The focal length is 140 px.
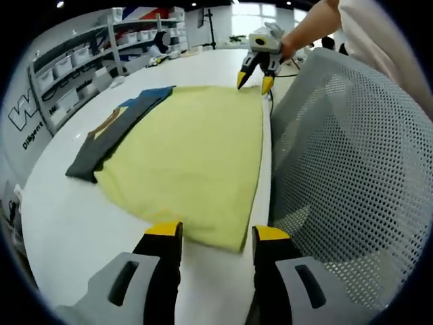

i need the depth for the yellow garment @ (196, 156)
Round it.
8 inches

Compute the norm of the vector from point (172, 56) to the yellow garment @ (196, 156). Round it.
57 inches

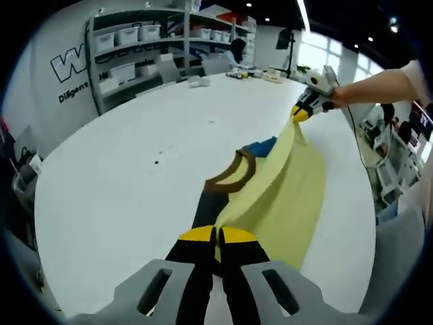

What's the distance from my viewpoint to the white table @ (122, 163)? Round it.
12 inches

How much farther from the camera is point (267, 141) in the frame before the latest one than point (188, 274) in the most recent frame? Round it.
6 inches

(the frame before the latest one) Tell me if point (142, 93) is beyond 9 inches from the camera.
yes

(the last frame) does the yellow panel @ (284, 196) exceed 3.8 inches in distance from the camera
yes

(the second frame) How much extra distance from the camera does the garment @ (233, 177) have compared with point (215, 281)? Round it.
5 inches

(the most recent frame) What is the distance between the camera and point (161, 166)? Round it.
12 inches

